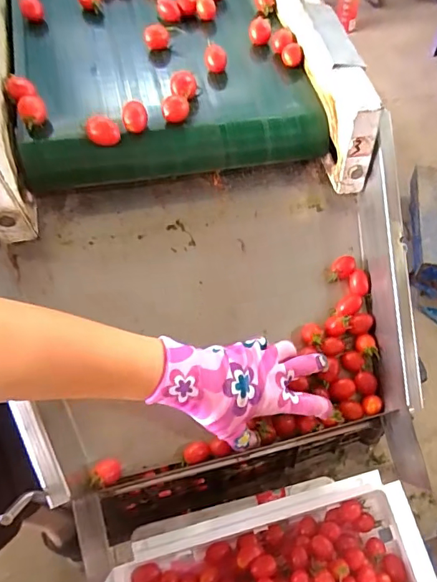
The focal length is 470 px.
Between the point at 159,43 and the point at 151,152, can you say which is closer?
the point at 151,152

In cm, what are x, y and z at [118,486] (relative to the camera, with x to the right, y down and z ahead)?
(-9.5, 19.9, 47.6)

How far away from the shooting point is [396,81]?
138.8cm

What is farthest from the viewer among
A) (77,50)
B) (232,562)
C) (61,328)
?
(77,50)

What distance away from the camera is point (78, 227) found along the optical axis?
21.16 inches

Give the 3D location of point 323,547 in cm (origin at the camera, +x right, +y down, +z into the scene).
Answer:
(11.7, 28.9, 48.0)

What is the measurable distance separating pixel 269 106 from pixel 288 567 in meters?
0.520

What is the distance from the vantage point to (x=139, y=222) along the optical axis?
1.779 ft

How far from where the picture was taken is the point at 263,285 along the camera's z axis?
0.528 metres

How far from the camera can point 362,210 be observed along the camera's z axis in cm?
53.6

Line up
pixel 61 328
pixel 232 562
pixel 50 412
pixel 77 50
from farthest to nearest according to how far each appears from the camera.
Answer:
1. pixel 77 50
2. pixel 232 562
3. pixel 50 412
4. pixel 61 328

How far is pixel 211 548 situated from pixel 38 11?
2.055 ft

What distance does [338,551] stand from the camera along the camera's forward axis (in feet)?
1.618

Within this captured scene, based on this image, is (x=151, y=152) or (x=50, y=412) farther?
(x=151, y=152)

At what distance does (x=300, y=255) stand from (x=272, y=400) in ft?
0.601

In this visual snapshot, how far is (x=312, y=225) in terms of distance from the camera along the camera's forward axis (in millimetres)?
537

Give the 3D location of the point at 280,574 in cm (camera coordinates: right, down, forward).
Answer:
(6.8, 30.9, 47.1)

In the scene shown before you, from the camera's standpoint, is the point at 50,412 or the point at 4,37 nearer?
the point at 50,412

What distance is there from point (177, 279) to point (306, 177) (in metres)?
0.193

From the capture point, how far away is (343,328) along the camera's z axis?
488mm

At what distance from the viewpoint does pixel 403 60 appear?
56.67 inches

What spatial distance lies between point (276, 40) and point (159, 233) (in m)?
0.257

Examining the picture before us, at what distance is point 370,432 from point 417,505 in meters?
0.152
